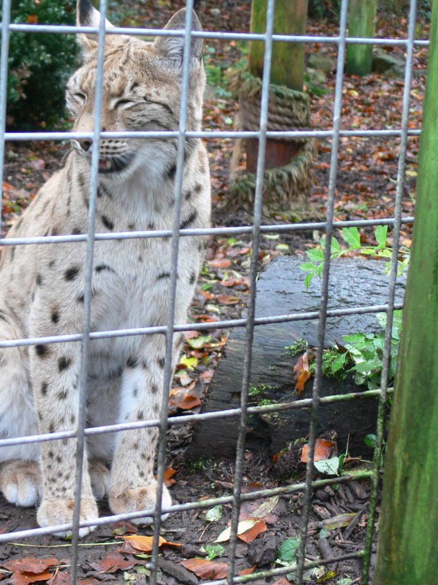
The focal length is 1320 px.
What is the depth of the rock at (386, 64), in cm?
920.0
